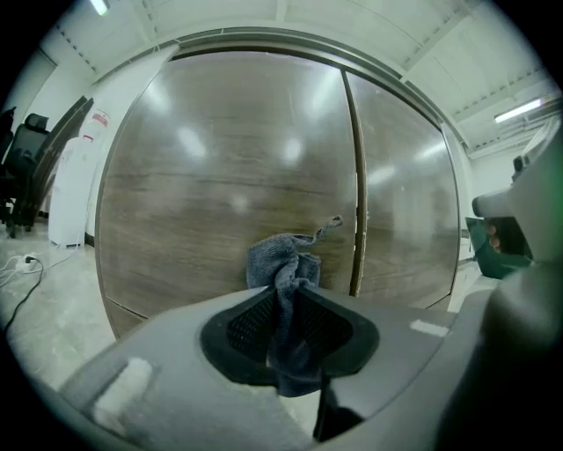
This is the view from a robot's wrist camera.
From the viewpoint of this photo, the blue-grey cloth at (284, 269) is 4 in away.
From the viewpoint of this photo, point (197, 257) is 5 in away.
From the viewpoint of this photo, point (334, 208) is 6 in away.
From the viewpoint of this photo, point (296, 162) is 6 in away.
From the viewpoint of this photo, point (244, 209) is 5 in away.
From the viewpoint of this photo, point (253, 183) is 5 in away.
